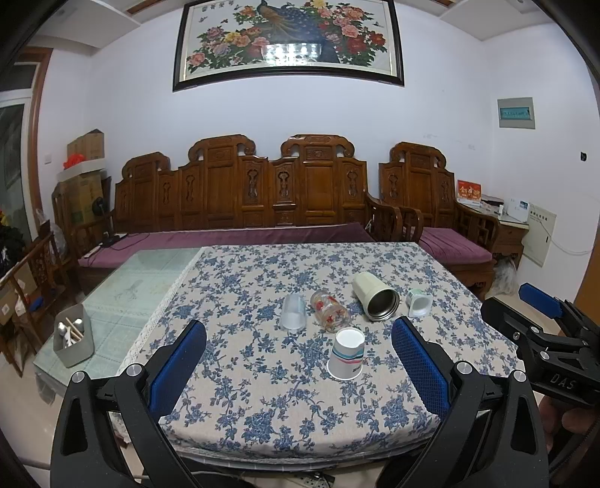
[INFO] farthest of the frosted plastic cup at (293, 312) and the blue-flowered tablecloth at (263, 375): The frosted plastic cup
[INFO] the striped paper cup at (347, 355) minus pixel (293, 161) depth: -1171 mm
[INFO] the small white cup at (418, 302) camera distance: 530 mm
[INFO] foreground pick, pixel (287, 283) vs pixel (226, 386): Pixel (226, 386)
